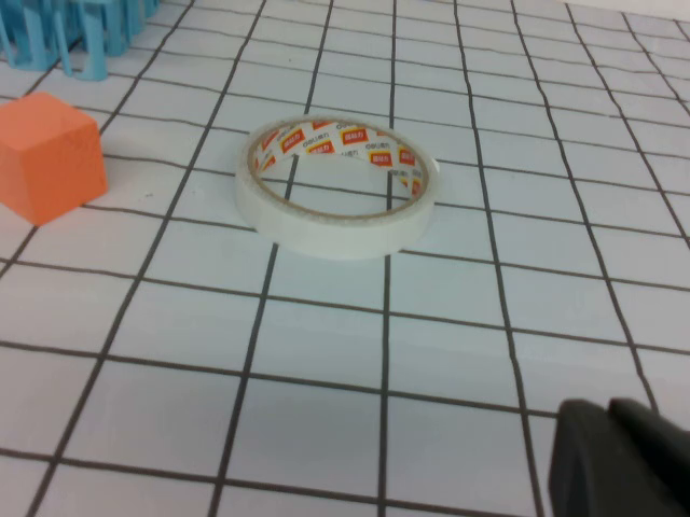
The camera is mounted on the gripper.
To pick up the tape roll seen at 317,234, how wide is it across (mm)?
94 millimetres
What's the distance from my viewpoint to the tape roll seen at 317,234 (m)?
0.291 metres
